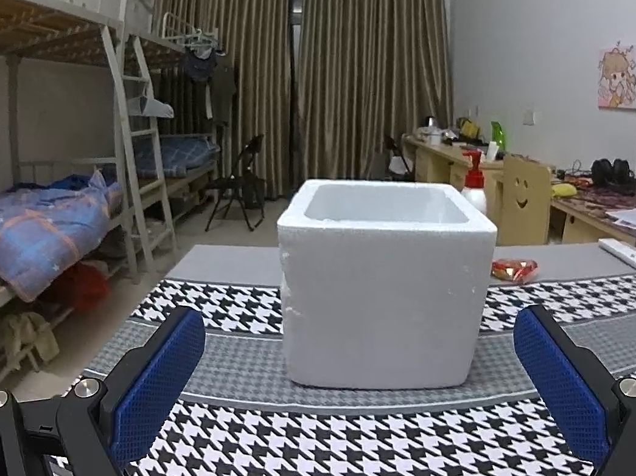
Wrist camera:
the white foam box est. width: 167 millimetres
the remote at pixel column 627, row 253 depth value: 595 millimetres
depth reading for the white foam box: 285 millimetres
